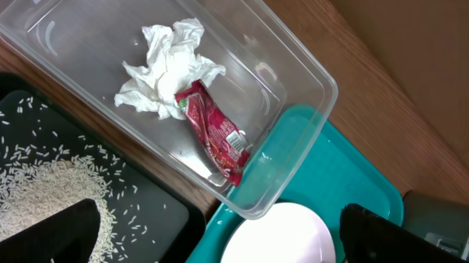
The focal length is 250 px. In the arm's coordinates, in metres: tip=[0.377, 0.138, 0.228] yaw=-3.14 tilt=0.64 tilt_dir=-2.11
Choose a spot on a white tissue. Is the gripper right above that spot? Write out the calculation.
White tissue: at (176, 67)
Going straight down, the gripper lands at: (151, 165)
Error right in the image ≈ 0.016 m
Error up in the image ≈ 0.110 m
Image right, in the arm's axes = (cos(yaw), sin(yaw)) = (cos(-3.14), sin(-3.14)) = (-1.000, -0.002)
Image up, in the arm's axes = (-sin(yaw), cos(yaw)) = (0.002, -1.000)
Move = error right × image right + error up × image up = 0.016 × (-1.000, -0.002) + 0.110 × (0.002, -1.000) = (-0.016, -0.110) m
Target = tip + move = (0.377, 0.138) + (-0.016, -0.110) = (0.361, 0.028) m
Distance to move = √((-0.016)² + (-0.110)²) = 0.111 m
Lined up (within 0.02 m)? 0.111 ≥ 0.02, so no
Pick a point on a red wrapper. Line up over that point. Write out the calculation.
Red wrapper: at (222, 140)
Going straight down, the gripper lands at: (151, 165)
Error right in the image ≈ 0.083 m
Error up in the image ≈ 0.033 m
Image right, in the arm's axes = (cos(yaw), sin(yaw)) = (cos(-3.14), sin(-3.14)) = (-1.000, -0.002)
Image up, in the arm's axes = (-sin(yaw), cos(yaw)) = (0.002, -1.000)
Move = error right × image right + error up × image up = 0.083 × (-1.000, -0.002) + 0.033 × (0.002, -1.000) = (-0.083, -0.033) m
Target = tip + move = (0.377, 0.138) + (-0.083, -0.033) = (0.294, 0.105) m
Distance to move = √((-0.083)² + (-0.033)²) = 0.089 m
Lined up before moving (within 0.02 m)? 0.089 ≥ 0.02, so no
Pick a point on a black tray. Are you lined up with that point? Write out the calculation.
Black tray: at (172, 219)
Going straight down, the gripper lands at: (151, 165)
Error right in the image ≈ 0.027 m
Error up in the image ≈ -0.067 m
Image right, in the arm's axes = (cos(yaw), sin(yaw)) = (cos(-3.14), sin(-3.14)) = (-1.000, -0.002)
Image up, in the arm's axes = (-sin(yaw), cos(yaw)) = (0.002, -1.000)
Move = error right × image right + error up × image up = 0.027 × (-1.000, -0.002) + (-0.067) × (0.002, -1.000) = (-0.027, 0.067) m
Target = tip + move = (0.377, 0.138) + (-0.027, 0.067) = (0.350, 0.205) m
Distance to move = √((-0.027)² + 0.067²) = 0.072 m
Lined up (within 0.02 m)? 0.072 ≥ 0.02, so no
